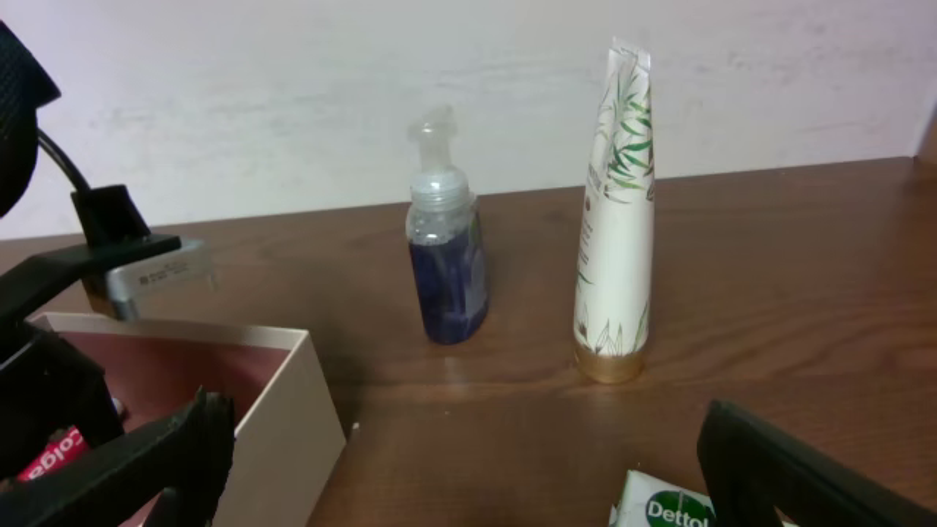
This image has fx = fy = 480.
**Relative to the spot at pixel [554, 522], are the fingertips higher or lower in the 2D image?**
Higher.

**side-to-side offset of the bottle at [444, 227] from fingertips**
1.5 cm left.

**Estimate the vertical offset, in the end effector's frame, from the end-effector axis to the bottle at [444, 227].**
4.3 cm down.

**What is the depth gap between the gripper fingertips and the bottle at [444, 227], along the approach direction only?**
23.5 cm.

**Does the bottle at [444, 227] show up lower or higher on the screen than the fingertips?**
Higher.

